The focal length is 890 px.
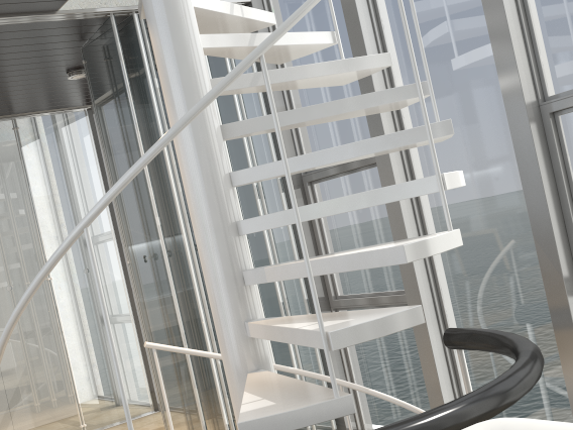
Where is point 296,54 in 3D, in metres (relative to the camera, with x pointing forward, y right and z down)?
(4.37, 0.04, -0.78)

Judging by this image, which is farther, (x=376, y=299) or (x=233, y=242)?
(x=376, y=299)

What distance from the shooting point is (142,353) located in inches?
302

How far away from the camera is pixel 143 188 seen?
4.96 metres

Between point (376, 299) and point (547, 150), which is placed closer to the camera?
point (547, 150)

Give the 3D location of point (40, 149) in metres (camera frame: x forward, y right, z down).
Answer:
(7.35, -2.04, -0.54)

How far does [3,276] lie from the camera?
7.07 meters

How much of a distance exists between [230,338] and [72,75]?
3.26 m

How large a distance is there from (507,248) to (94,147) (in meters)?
4.44

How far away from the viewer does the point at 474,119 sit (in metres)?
4.22

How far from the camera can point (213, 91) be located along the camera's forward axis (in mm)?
2669

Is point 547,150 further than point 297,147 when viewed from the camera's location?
No

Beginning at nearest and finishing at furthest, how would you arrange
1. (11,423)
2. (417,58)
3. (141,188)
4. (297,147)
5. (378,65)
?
(378,65)
(417,58)
(141,188)
(297,147)
(11,423)

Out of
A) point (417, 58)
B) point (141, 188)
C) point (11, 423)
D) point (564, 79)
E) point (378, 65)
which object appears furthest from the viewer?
point (11, 423)

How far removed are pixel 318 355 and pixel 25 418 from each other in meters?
2.94

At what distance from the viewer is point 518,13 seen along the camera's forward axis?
3.86m

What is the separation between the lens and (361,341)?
2.75 m

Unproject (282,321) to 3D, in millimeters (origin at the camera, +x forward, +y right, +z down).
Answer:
(3280, -14, 391)

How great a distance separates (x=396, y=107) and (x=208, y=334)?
176 cm

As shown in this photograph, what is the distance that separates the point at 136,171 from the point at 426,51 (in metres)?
2.17

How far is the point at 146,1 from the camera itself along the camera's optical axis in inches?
142

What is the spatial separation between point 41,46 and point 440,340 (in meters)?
2.88

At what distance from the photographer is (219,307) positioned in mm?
3567
